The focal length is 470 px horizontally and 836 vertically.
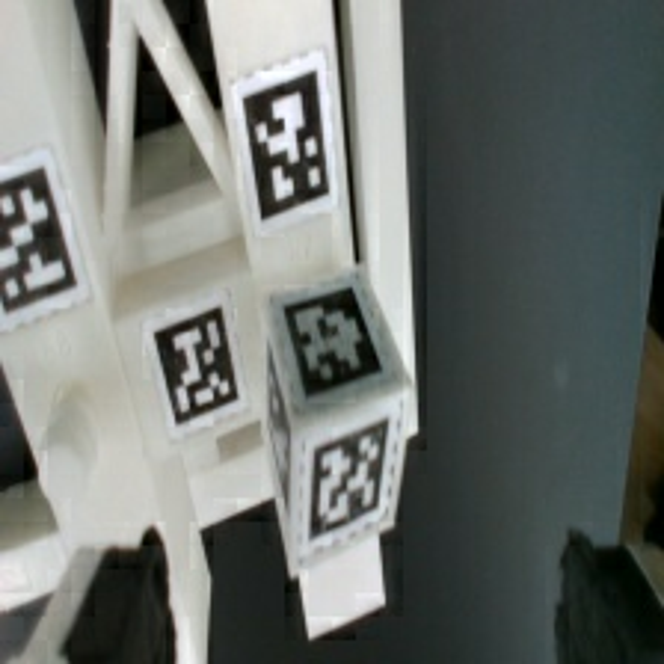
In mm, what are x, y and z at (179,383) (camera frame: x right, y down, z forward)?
(-48, 10, 142)

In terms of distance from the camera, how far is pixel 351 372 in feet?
0.372

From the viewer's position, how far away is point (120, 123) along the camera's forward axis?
0.416 ft

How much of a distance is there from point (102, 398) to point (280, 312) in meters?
0.059

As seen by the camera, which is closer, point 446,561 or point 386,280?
point 386,280

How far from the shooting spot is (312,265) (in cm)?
13.9

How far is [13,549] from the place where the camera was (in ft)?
0.760

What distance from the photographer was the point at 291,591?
31.7 centimetres

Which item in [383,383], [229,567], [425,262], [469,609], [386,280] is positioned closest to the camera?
[383,383]

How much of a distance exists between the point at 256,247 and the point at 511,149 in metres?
0.171

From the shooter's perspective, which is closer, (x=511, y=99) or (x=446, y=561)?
(x=511, y=99)

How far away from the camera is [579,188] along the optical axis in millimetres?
268

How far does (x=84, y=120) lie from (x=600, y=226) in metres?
0.270

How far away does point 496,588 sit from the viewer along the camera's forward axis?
35.2cm

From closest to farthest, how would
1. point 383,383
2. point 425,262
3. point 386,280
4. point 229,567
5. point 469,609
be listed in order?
point 383,383 < point 386,280 < point 425,262 < point 229,567 < point 469,609

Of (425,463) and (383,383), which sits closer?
(383,383)

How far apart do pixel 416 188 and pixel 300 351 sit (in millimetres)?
149

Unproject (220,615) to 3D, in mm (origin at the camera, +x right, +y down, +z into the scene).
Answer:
(-77, 107, 311)

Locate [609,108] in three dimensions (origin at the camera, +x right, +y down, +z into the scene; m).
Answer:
(0.149, -0.067, 0.257)

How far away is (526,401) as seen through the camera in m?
0.306

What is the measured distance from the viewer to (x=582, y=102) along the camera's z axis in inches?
9.96

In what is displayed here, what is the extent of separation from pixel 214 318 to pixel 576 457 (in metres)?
0.284

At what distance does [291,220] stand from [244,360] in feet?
0.097
